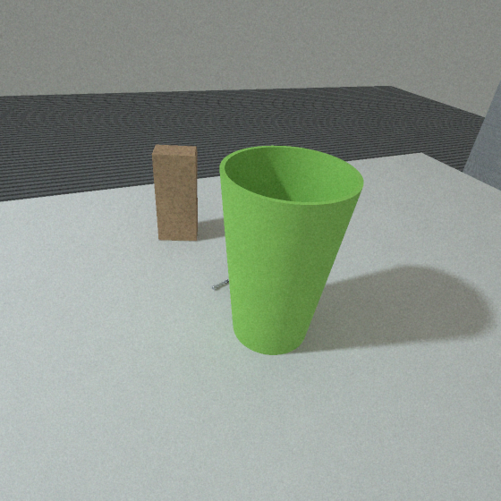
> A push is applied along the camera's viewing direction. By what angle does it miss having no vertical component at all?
35°
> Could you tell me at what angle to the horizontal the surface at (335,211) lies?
84°
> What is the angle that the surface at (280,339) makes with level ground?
84°
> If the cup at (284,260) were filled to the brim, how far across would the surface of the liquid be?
0.085 metres
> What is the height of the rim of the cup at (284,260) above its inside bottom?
0.135 metres
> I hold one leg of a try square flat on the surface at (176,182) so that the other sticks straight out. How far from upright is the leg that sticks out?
90°
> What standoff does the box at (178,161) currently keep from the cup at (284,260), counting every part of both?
0.101 metres
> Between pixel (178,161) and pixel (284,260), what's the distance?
0.185 metres
